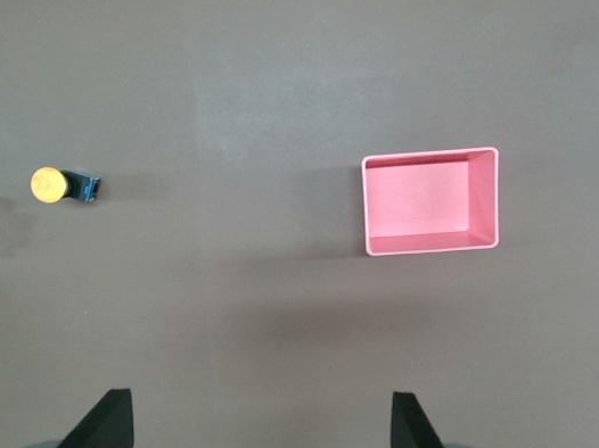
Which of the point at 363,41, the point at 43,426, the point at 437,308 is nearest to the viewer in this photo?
the point at 363,41

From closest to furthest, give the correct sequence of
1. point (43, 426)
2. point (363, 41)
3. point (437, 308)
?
point (363, 41) < point (437, 308) < point (43, 426)

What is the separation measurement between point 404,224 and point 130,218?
1.136 ft

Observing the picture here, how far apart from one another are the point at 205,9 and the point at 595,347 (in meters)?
0.64

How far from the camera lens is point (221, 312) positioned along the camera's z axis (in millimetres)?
570

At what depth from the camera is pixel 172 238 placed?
56.0 centimetres

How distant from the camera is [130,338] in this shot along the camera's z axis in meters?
0.58

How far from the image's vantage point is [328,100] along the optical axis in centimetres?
53.5

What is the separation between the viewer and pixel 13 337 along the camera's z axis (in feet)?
1.91

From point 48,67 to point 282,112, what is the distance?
0.958 feet

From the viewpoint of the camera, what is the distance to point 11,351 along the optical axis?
1.923 feet

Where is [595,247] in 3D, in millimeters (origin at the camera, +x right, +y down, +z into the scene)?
(368, 29, 546)

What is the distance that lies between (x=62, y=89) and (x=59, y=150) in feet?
0.24

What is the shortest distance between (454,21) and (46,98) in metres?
0.50

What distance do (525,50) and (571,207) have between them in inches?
7.73

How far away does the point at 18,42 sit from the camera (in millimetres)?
537

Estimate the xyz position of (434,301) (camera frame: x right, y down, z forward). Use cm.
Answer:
(17.2, 10.0, 56.1)

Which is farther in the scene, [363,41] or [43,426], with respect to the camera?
[43,426]

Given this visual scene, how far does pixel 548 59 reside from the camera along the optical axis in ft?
1.71

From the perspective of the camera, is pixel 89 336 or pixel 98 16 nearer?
pixel 98 16

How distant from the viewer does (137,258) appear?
565 millimetres

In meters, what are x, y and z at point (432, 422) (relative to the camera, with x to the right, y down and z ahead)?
(0.178, 0.267, 0.580)

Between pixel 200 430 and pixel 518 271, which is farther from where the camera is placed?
pixel 200 430
